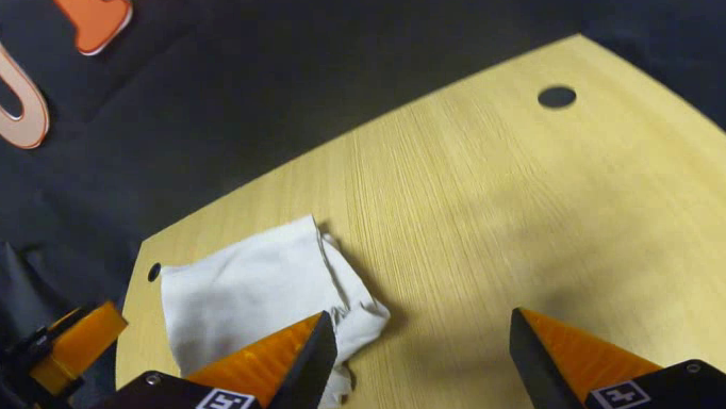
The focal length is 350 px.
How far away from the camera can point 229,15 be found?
13.58 inches

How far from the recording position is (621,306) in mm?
209

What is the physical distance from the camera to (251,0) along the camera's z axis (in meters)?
0.336

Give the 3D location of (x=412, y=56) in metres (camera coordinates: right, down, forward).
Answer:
(0.067, -0.240, 0.445)

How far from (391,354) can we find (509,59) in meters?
0.500

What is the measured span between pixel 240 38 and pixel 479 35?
1.127ft

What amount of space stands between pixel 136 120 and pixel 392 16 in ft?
1.425

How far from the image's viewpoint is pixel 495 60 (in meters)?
0.461

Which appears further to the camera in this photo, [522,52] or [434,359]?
[522,52]

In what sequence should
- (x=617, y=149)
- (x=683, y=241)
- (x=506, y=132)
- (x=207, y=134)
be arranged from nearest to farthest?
1. (x=683, y=241)
2. (x=617, y=149)
3. (x=506, y=132)
4. (x=207, y=134)

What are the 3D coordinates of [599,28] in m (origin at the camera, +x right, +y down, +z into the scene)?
(0.392, -0.334, 0.397)

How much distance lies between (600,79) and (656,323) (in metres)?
0.380

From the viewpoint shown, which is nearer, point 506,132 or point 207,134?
point 506,132

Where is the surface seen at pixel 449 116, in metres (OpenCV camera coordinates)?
(0.126, -0.146, 0.473)

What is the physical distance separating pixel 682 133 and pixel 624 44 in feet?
0.891

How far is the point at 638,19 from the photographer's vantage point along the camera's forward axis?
13.27 inches

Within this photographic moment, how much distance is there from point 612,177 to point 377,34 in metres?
0.361

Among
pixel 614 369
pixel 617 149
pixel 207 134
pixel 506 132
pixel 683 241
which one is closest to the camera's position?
pixel 614 369

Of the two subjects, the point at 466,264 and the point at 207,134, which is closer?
the point at 466,264

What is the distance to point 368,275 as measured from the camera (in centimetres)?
37.3

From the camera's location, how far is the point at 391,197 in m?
0.434

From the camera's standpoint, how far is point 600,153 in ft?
0.997

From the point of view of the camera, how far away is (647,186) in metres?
0.251
